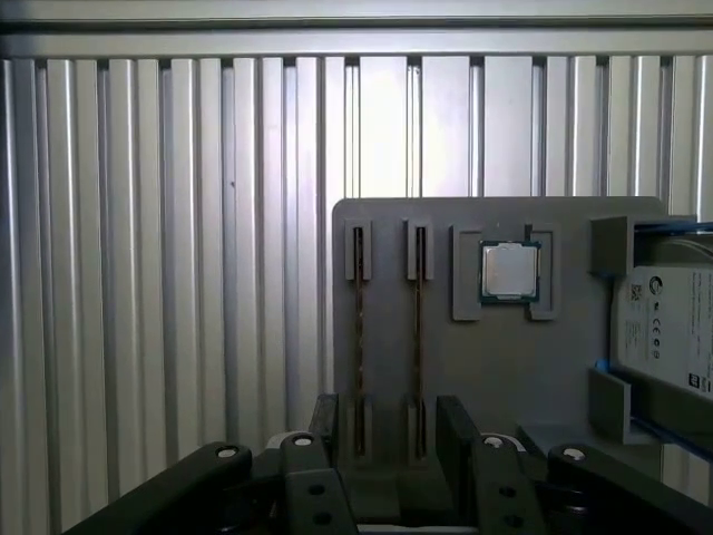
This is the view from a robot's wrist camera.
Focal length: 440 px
range to the spot at pixel <398, 322> (inches) ... 11
the spot at pixel <267, 352> camera depth (inches) ... 11
greater camera distance (the spot at pixel <689, 292>, the spot at pixel <557, 74>) ... spot at pixel <557, 74>
the spot at pixel <228, 169> or the spot at pixel <684, 313> farther away ... spot at pixel <228, 169>
